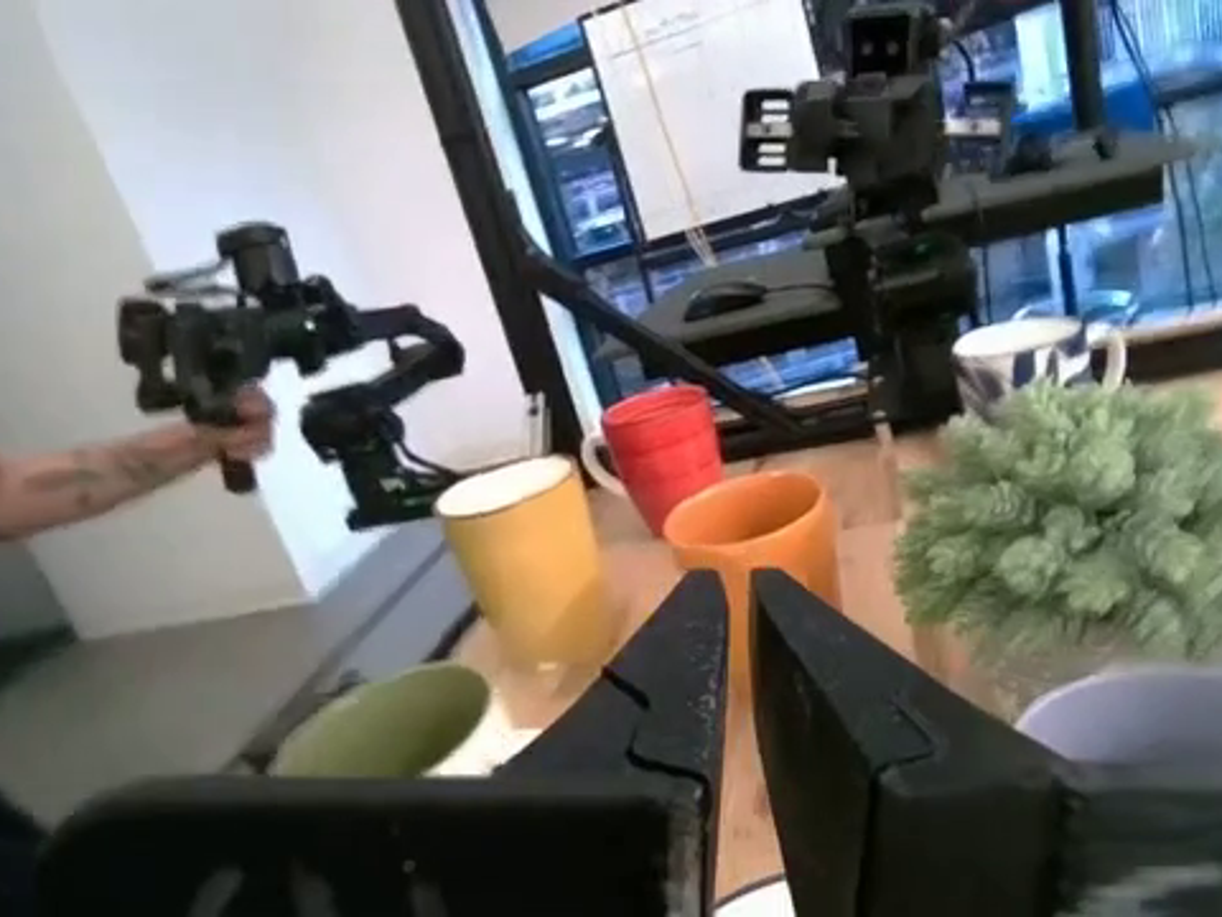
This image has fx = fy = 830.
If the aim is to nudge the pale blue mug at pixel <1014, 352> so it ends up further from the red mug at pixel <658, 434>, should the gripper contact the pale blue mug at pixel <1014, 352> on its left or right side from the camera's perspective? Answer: left
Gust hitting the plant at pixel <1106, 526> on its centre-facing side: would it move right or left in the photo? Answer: right
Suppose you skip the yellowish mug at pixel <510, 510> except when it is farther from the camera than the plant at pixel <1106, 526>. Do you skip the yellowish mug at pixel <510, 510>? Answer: no
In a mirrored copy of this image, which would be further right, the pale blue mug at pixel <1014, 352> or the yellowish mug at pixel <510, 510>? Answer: the yellowish mug
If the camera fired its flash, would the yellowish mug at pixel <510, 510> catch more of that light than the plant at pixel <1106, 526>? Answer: no
